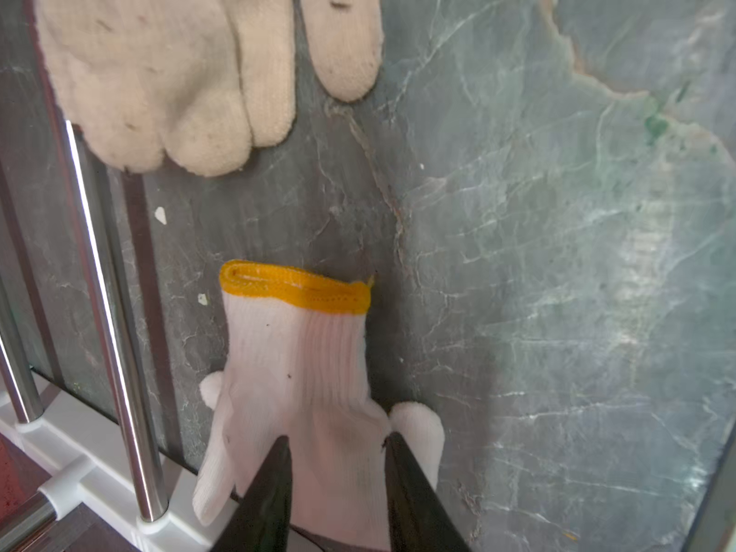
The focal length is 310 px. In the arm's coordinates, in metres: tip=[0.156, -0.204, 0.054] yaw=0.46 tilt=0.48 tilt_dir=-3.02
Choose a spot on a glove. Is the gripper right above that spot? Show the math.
Glove: pixel (275, 361)
Spot straight below the gripper: (385, 366)
Error right in the picture ≈ -0.043 m
Error up in the picture ≈ 0.001 m
Picture right, in the arm's axes = (cos(yaw), sin(yaw)) = (cos(0.46), sin(0.46)) = (0.896, 0.444)
Picture up, in the arm's axes = (-sin(yaw), cos(yaw)) = (-0.444, 0.896)
Move = error right * picture right + error up * picture up = -0.043 * (0.896, 0.444) + 0.001 * (-0.444, 0.896) = (-0.039, -0.018) m
New position = tip + move = (0.156, -0.204) + (-0.039, -0.018) = (0.117, -0.222) m
Length of the move = sqrt((-0.039)^2 + (-0.018)^2) = 0.043 m
Lined up (within 0.02 m)? 0.043 >= 0.02, so no
